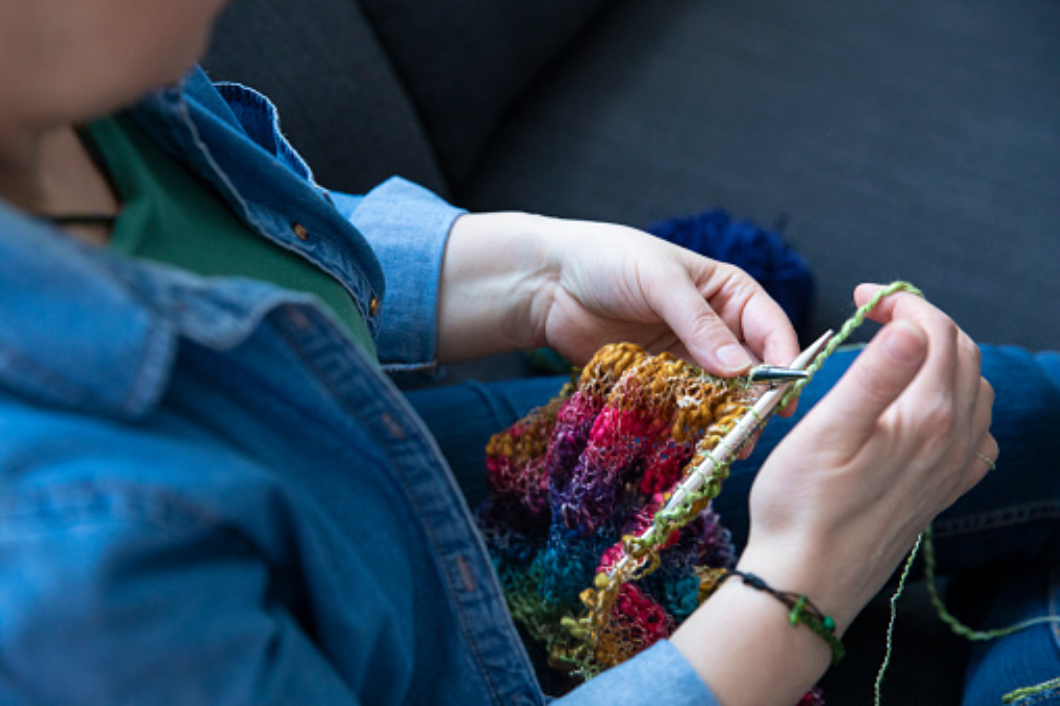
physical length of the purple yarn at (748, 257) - 113 mm
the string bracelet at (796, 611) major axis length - 59 mm
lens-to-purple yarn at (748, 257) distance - 930 mm
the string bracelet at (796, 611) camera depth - 604 mm
